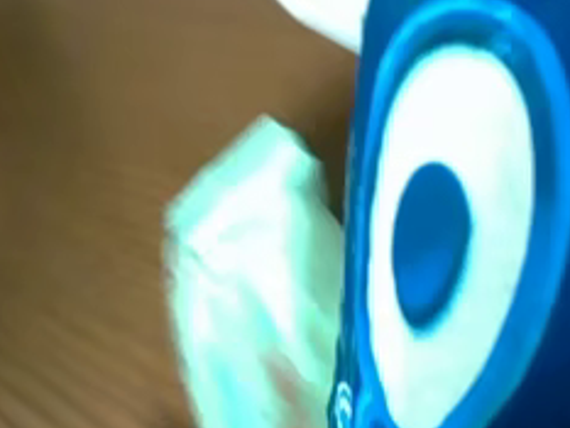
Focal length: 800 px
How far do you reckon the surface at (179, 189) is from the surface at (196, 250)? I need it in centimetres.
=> 5.6 cm
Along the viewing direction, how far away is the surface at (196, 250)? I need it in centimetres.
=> 24.6 cm
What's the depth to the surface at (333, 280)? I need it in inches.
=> 8.7 in
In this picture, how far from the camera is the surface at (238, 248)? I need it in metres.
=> 0.231 m
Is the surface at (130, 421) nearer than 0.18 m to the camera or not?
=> nope
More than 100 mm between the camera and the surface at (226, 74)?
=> yep
